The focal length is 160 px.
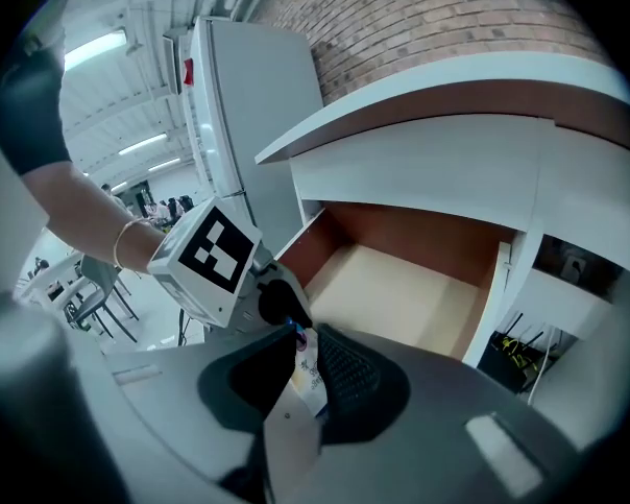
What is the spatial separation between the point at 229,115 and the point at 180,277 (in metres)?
0.656

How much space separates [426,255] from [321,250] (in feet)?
0.663

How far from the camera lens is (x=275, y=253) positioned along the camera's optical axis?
71.8 cm

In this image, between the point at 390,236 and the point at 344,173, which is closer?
the point at 344,173

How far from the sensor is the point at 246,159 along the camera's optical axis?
514 mm

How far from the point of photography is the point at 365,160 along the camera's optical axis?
0.150m

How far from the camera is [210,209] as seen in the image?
10.3 centimetres

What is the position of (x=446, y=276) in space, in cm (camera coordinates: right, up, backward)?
(20.2, -3.7, -20.2)

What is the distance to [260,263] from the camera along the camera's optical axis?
0.480 ft

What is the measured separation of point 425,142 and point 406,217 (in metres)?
0.106

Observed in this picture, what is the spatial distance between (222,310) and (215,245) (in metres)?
0.050

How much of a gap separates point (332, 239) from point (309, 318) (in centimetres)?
18.9

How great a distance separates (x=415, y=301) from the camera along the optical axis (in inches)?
8.26

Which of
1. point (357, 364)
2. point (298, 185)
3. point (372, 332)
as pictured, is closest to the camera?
point (357, 364)

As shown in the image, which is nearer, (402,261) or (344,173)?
(344,173)

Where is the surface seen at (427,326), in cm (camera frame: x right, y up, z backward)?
(15.3, -10.1, -18.0)

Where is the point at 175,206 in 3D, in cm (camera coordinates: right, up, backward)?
(-460.1, 152.0, -402.4)

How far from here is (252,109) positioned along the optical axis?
1.500 ft

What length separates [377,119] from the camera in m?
0.097

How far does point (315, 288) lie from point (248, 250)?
0.218 meters

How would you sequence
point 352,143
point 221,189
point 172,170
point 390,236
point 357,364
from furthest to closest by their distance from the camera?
point 172,170 > point 221,189 > point 390,236 > point 352,143 > point 357,364

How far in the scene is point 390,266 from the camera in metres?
0.270

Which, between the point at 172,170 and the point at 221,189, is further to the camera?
the point at 172,170
